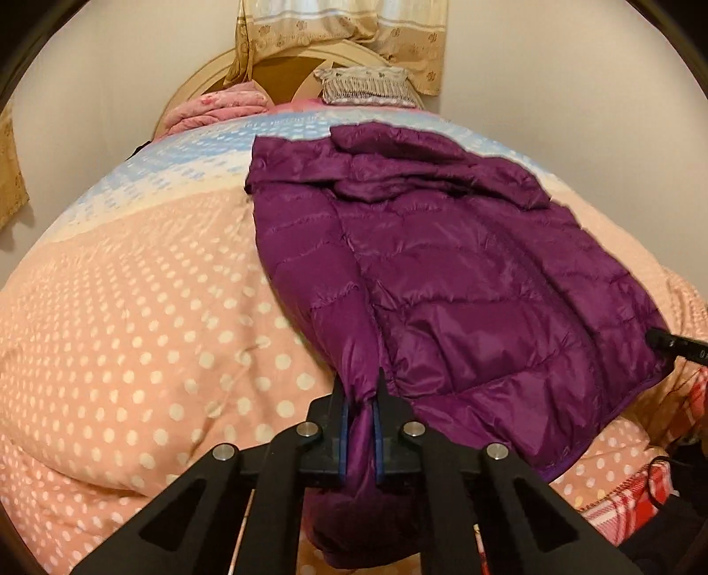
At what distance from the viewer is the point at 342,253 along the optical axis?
18.9 centimetres

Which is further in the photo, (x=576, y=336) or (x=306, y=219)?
(x=306, y=219)

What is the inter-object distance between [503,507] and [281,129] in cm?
86.1

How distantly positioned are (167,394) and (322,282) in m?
0.120

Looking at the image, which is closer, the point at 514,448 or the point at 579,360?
the point at 514,448

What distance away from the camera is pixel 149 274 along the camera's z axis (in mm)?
201

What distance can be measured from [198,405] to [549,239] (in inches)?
13.12

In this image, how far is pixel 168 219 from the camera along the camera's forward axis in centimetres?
28.6

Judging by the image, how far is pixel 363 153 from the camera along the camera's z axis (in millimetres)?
329

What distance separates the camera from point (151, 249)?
233 mm

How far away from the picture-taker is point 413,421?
0.081m

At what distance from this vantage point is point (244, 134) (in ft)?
2.117

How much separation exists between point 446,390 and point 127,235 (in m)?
0.402

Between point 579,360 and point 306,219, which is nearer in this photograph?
point 579,360

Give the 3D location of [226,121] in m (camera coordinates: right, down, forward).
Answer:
(-0.590, -0.825, 0.941)

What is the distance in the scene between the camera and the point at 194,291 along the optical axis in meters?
0.186

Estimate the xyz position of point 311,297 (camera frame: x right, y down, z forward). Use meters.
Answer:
(-0.025, -0.003, 0.153)

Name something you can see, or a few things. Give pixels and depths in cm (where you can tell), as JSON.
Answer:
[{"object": "striped pillow", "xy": [367, 86], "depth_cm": 120.4}, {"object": "headboard", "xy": [283, 67]}, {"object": "folded pink blanket", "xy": [212, 111], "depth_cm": 94.5}, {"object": "purple quilted jacket", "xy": [464, 288], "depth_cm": 17.4}, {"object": "pink duvet", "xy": [132, 332], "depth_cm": 15.4}]
